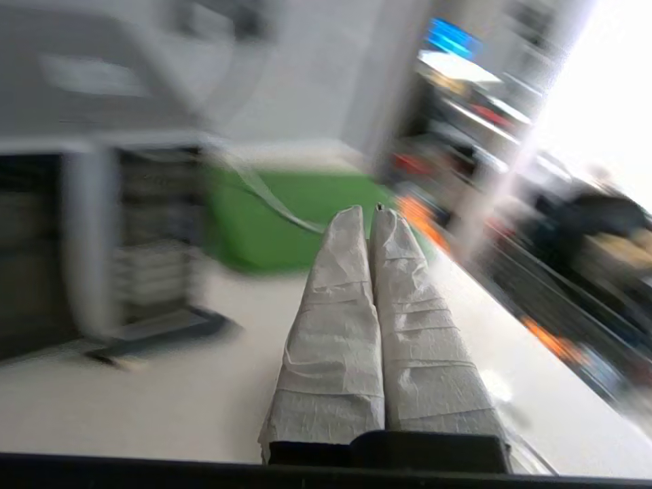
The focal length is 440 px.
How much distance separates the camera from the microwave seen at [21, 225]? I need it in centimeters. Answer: 36.0
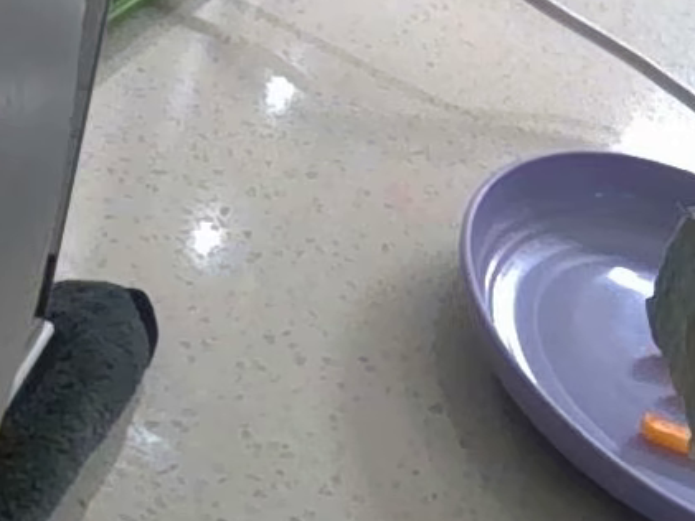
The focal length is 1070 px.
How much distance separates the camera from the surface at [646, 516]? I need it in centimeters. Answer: 32.4
